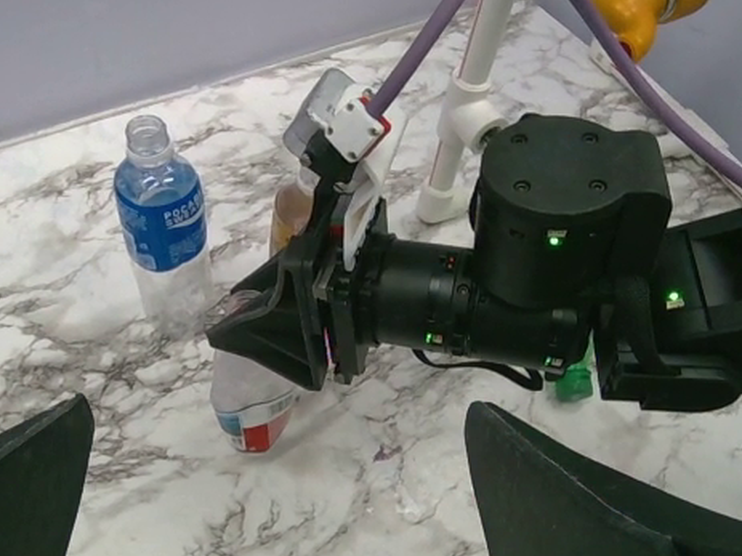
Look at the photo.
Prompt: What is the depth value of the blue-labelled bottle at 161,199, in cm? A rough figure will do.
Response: Roughly 44 centimetres.

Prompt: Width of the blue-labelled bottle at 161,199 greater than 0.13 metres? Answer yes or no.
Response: No.

